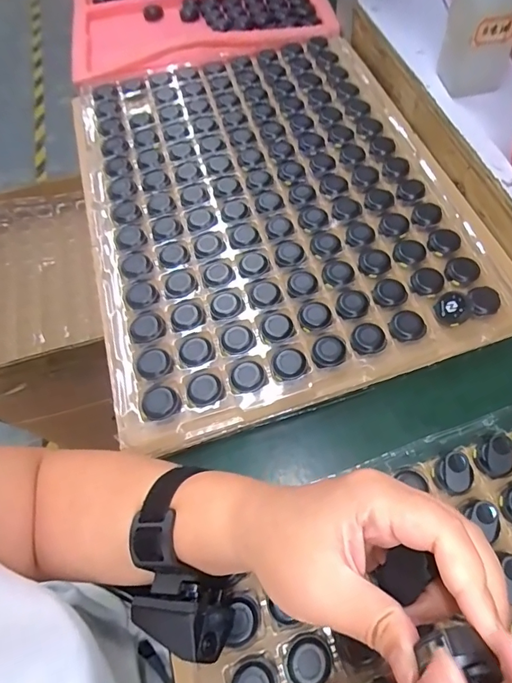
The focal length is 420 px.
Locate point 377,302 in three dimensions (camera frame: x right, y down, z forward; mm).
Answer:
(111, -35, 374)

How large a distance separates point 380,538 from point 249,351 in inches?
8.26

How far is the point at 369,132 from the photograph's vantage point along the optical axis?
1.563ft

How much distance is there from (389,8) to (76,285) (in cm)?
64.2

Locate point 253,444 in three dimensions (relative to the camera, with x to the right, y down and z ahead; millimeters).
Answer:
(0, 89, 368)

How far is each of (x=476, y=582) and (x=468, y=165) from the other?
0.39 meters

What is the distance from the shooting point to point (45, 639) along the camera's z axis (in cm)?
24.2

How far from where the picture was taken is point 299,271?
401mm

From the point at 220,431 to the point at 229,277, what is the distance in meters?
0.15

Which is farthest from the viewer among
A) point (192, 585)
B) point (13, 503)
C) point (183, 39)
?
point (183, 39)

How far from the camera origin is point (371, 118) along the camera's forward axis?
0.48 m

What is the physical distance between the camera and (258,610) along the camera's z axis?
0.29 m

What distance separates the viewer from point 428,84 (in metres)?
0.44

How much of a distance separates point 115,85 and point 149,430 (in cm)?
46.7

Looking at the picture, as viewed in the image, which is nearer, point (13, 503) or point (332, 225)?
point (13, 503)

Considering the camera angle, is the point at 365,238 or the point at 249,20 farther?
the point at 249,20

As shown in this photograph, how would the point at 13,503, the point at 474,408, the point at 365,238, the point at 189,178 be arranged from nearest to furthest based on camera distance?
the point at 13,503, the point at 474,408, the point at 365,238, the point at 189,178

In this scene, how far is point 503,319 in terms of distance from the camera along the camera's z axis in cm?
34.7

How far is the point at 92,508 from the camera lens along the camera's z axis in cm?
29.0

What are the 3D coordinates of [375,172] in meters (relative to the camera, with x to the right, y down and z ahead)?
(0.130, -0.182, 0.447)

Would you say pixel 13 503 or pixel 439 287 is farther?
pixel 439 287

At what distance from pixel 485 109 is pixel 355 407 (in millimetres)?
332

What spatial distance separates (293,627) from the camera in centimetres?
28.2
